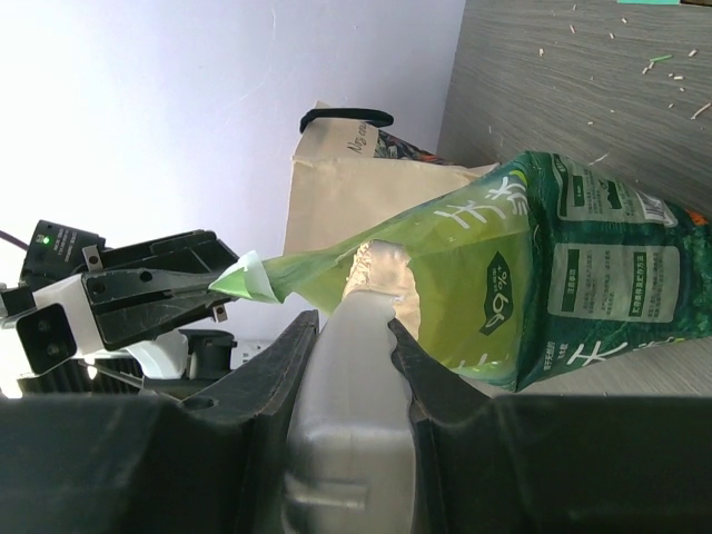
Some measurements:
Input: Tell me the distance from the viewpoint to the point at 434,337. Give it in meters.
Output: Roughly 0.22 meters
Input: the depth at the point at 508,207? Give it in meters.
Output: Roughly 0.24 meters
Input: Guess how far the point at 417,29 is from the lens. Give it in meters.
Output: Roughly 0.74 meters
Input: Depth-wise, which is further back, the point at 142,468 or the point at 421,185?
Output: The point at 421,185
